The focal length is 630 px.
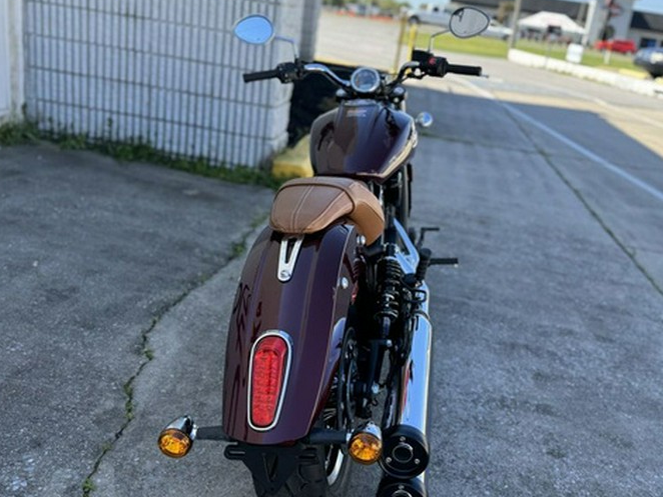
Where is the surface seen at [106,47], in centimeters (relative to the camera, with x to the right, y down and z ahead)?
(-196, -176, 561)

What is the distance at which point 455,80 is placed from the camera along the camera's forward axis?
16946 millimetres

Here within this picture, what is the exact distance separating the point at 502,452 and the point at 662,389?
46.8 inches

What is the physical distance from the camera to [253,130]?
564 centimetres

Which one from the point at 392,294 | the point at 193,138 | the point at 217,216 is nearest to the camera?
the point at 392,294

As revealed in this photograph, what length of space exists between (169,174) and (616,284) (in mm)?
3764

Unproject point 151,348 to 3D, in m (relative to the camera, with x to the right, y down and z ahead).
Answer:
(-0.86, 0.48, 3.08)

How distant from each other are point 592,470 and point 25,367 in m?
2.44

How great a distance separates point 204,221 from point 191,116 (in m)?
1.43

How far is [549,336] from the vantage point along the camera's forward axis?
3.66 m

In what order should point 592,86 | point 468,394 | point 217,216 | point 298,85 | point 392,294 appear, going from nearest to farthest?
point 392,294 → point 468,394 → point 217,216 → point 298,85 → point 592,86

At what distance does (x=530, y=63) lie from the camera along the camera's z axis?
28161 millimetres

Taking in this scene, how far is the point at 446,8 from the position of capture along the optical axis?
180ft

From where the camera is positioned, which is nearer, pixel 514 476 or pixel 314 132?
pixel 514 476

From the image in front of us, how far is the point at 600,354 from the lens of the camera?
3.52m

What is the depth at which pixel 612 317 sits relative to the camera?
3995 millimetres

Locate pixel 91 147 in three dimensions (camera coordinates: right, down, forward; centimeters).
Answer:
(-218, -92, 587)

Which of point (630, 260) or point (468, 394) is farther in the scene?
point (630, 260)

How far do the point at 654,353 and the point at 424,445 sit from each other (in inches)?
94.8

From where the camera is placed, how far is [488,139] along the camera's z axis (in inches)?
372

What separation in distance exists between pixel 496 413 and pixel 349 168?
4.29 ft

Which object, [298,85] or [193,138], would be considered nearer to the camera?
[193,138]

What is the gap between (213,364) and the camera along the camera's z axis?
9.88 feet
